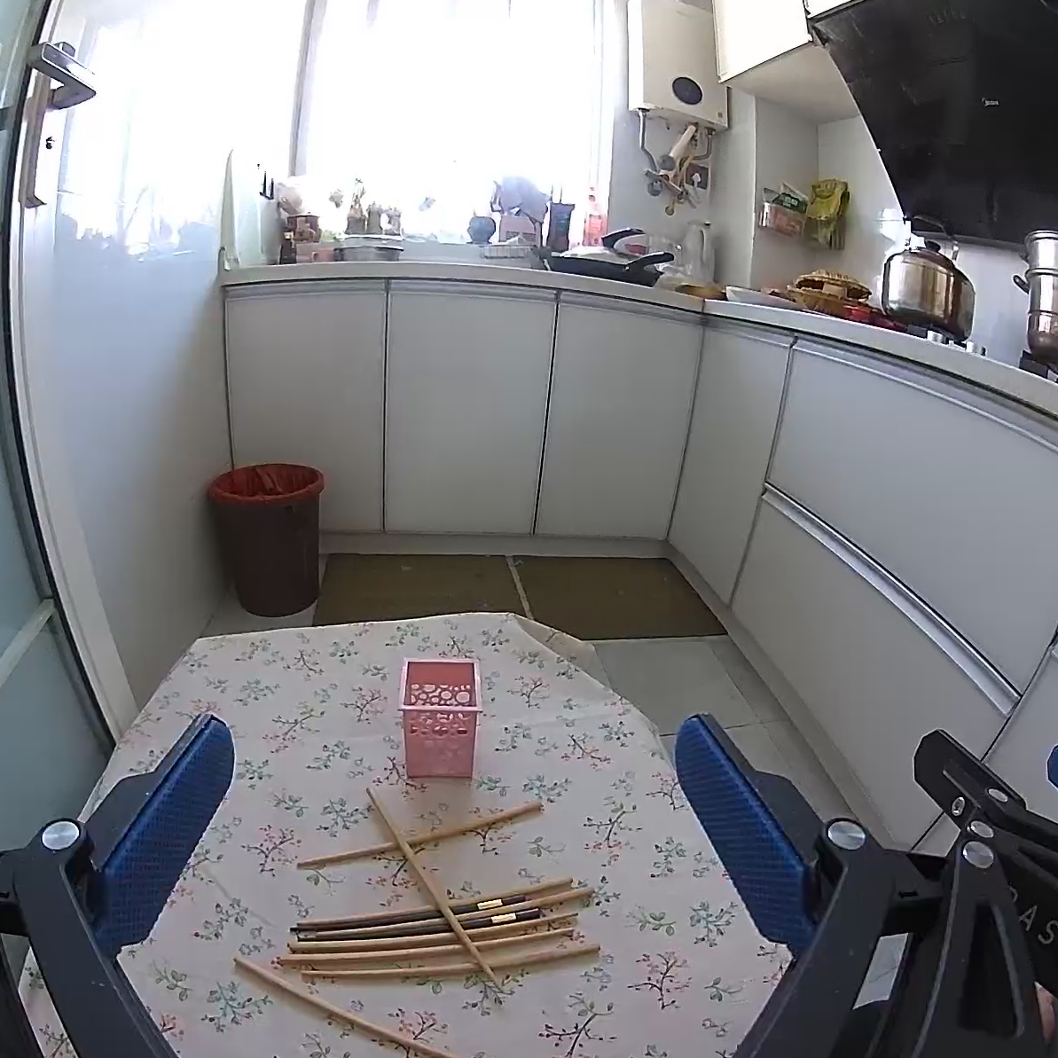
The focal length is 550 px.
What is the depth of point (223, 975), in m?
0.314
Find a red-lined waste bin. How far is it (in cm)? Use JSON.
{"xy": [268, 541], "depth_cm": 112.3}
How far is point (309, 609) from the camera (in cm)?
125.3
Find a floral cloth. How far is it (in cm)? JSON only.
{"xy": [246, 700], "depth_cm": 61.0}
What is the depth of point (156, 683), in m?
0.889
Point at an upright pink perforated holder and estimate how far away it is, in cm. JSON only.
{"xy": [441, 717], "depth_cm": 49.1}
